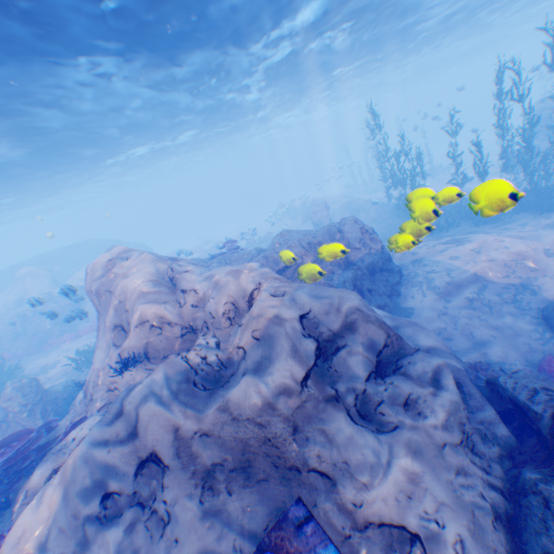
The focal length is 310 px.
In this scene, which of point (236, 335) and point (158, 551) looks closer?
point (158, 551)

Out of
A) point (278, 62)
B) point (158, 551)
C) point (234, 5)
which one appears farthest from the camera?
point (278, 62)

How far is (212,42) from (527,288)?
16735mm

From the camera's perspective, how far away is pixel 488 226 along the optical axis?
1593 cm

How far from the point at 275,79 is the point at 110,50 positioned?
14.1 metres

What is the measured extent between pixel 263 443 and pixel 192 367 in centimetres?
185

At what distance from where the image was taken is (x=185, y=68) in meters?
16.0

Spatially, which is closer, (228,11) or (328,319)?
(328,319)

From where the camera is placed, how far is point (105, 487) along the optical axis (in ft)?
16.9

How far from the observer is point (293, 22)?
15088 mm

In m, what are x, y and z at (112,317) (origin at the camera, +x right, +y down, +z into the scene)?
(-4.65, 1.14, 8.82)

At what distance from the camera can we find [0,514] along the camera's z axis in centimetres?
738

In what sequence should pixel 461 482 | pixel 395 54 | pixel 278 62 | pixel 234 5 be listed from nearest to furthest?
1. pixel 461 482
2. pixel 234 5
3. pixel 278 62
4. pixel 395 54

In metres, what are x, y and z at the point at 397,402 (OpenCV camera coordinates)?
(1.92, 1.98, 4.88)

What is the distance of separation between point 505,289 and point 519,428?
20.5ft

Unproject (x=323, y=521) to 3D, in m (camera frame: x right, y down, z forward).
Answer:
(0.66, 3.46, 4.40)

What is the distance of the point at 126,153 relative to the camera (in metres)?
29.9

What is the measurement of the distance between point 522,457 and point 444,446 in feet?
5.90

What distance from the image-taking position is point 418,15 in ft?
66.7

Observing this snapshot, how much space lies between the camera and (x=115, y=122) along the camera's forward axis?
20213 mm

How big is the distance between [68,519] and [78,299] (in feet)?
43.3

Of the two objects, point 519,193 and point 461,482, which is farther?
point 519,193

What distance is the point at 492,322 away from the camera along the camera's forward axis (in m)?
9.65
